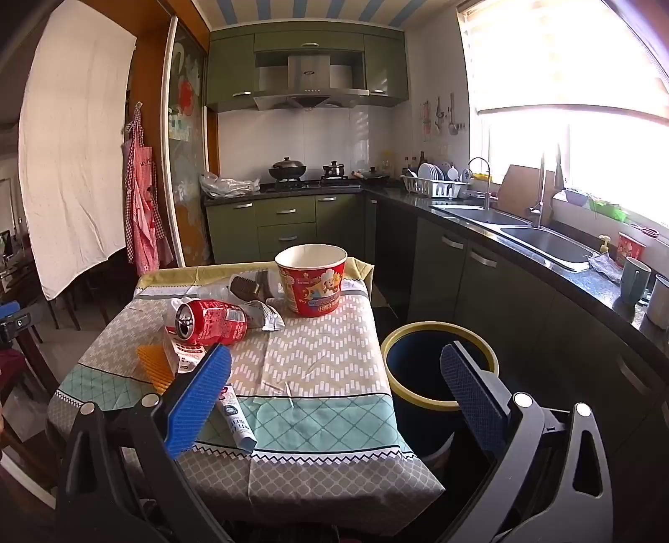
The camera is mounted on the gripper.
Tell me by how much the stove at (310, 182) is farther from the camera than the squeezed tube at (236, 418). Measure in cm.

182.3

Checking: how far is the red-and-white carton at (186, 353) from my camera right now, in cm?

30.3

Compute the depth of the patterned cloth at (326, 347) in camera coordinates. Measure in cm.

40.9

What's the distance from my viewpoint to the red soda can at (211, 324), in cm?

34.7

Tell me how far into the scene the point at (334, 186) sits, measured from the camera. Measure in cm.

195.4

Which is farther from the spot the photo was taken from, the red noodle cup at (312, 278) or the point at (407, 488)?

red noodle cup at (312, 278)

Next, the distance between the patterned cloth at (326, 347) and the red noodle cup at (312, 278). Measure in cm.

12.0

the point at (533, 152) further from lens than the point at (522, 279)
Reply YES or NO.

YES

